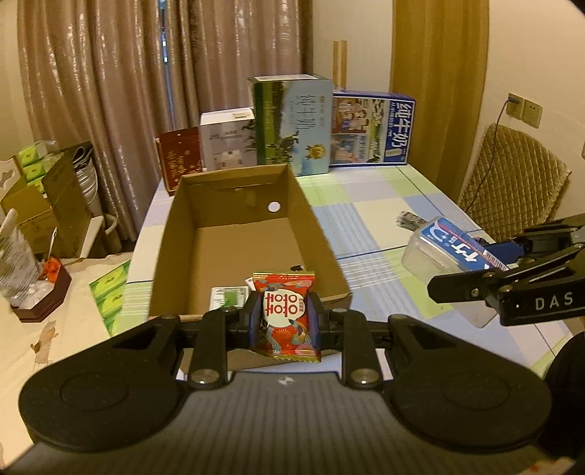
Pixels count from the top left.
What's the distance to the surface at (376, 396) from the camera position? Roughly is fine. 5 cm
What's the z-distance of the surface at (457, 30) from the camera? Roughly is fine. 65 cm
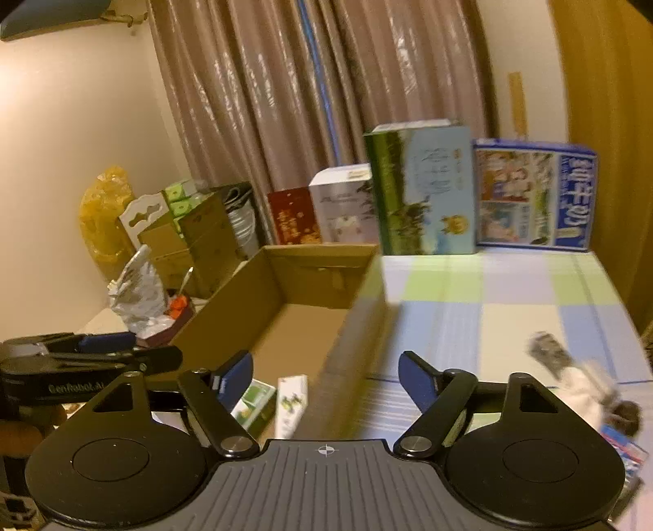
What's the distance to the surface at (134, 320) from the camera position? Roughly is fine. 105 cm
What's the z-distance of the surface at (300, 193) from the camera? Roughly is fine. 66 cm
